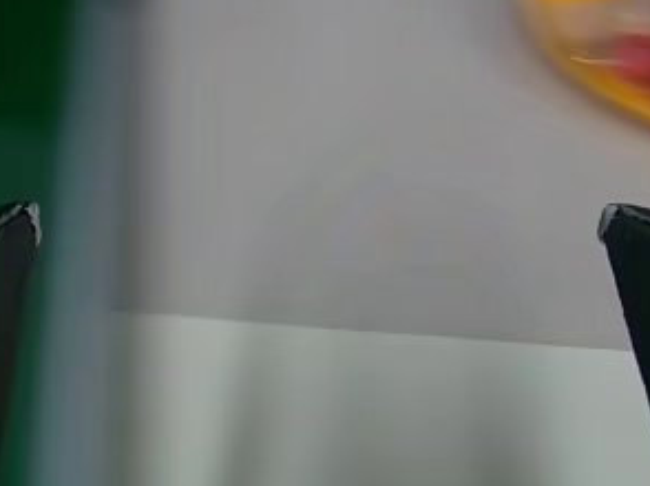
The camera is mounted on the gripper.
Input: How far does the camera sit from the point at 306,387? Use a full sentence.
Output: The camera's distance to the point at 306,387 comes out to 29.4 cm.
Input: Please report the distance between the lens and the point at 16,292. Tell me briefly.
Output: The scene depth at the point at 16,292 is 9.3 cm.
Input: How much distance separates the camera from the point at 613,71? Answer in a sentence.
Output: Relative to the camera, the point at 613,71 sits at a depth of 39.4 cm.
Input: How far is the point at 153,312 from me, looking through this camera? Answer in a sentence.
Output: Relative to the camera, the point at 153,312 sits at a depth of 31.2 cm.
Input: In this picture, how far from the camera is the point at 350,334? Answer in a sentence.
Output: Looking through the camera, the point at 350,334 is about 30.8 cm away.
Input: What margin of depth does the point at 547,85 have over the point at 412,456? Answer in a sentence.
Output: Taking the point at 412,456 as the reference, the point at 547,85 is farther away by 11.8 cm.
